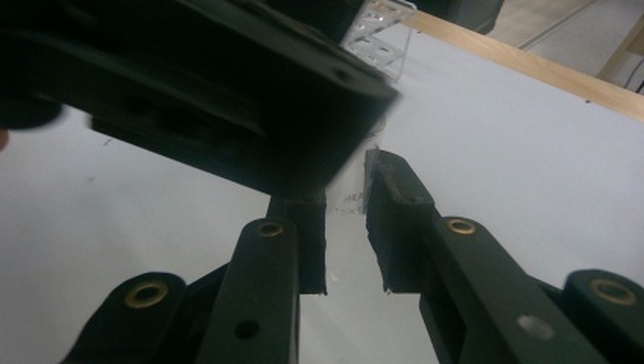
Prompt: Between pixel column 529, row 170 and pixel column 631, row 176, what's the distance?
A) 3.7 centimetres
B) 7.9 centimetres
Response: B

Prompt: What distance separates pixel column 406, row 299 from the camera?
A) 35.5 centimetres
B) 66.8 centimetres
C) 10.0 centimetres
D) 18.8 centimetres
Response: D

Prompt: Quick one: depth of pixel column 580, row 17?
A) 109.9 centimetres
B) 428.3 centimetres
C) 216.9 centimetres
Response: C

